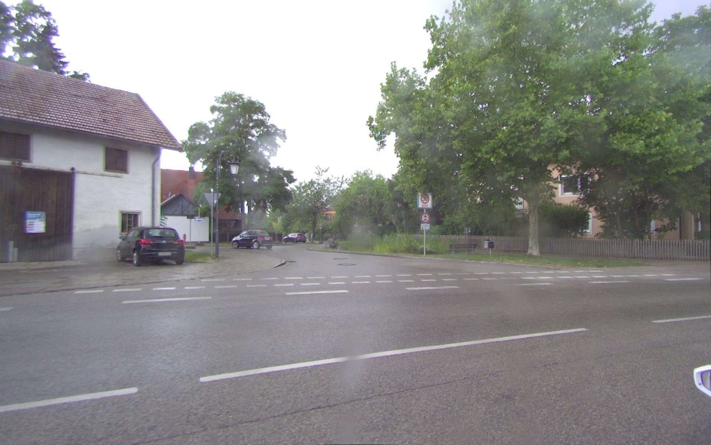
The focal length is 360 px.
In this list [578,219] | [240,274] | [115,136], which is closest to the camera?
[240,274]

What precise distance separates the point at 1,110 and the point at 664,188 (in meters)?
27.6

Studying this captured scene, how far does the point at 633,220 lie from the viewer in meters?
19.8

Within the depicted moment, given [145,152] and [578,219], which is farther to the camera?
[578,219]

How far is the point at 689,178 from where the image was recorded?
16.4 meters

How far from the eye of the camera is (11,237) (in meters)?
14.0

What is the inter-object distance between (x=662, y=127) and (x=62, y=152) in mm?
23406

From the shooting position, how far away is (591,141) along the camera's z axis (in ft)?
54.3

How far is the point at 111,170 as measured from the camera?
652 inches

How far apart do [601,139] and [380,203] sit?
42.9 meters

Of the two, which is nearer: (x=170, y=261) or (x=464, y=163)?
(x=170, y=261)

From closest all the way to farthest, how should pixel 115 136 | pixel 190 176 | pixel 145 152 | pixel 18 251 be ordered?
1. pixel 18 251
2. pixel 115 136
3. pixel 145 152
4. pixel 190 176

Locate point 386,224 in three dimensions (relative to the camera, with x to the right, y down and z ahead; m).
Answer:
(4.27, -0.07, 55.61)

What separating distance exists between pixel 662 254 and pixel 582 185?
4.89 metres

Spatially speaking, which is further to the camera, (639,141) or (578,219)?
(578,219)

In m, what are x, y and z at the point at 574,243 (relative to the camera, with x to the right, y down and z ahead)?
(12.59, 1.03, 21.17)

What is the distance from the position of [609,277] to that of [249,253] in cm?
1453

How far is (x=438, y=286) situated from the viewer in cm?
898

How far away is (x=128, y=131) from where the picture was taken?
16.7 meters

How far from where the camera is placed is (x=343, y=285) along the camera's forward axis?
345 inches

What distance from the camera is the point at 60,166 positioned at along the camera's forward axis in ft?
49.7

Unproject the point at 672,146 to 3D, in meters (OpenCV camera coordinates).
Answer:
(10.61, -2.56, 12.31)

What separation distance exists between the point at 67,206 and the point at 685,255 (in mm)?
28549
